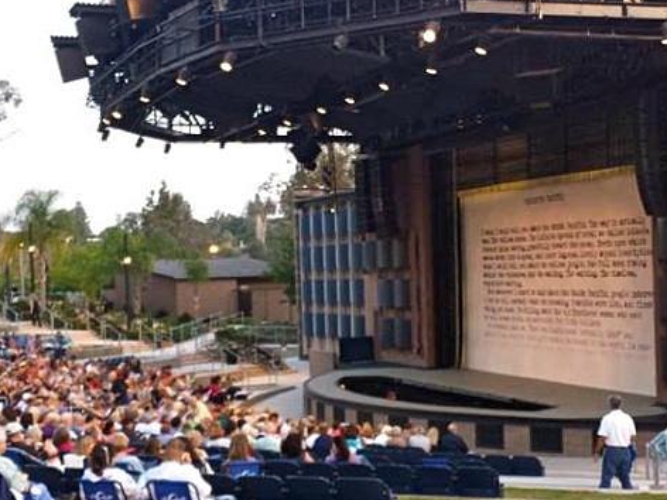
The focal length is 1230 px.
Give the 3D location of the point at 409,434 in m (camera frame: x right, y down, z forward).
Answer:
(1.11, 2.72, 18.28)

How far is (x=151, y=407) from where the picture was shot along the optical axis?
1985 cm

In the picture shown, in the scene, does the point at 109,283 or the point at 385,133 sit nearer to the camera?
the point at 385,133

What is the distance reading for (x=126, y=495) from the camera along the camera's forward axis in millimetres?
10278

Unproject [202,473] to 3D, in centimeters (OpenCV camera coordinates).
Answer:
(-127, 218, 1196)

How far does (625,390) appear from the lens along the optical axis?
26279 millimetres

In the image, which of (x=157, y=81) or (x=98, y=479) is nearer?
(x=98, y=479)

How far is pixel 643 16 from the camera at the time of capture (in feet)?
68.0

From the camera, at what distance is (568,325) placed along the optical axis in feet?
93.9

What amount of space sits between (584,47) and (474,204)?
32.6 feet

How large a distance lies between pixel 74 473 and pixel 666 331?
14.8m

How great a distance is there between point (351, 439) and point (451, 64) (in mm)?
10329

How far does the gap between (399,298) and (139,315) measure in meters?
26.5

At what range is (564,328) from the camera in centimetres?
2884

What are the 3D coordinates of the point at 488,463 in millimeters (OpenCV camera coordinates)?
(2078, 2878, 16696)

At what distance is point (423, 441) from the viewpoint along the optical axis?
57.6ft

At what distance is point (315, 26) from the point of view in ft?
71.8

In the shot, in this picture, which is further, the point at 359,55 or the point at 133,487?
the point at 359,55

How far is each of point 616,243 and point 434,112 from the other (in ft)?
20.8

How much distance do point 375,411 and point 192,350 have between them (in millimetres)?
21142

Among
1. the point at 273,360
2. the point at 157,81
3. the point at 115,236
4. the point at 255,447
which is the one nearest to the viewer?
the point at 255,447

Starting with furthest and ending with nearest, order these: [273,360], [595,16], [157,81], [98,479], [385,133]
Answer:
[273,360], [385,133], [157,81], [595,16], [98,479]

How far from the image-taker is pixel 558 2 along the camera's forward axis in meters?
20.5
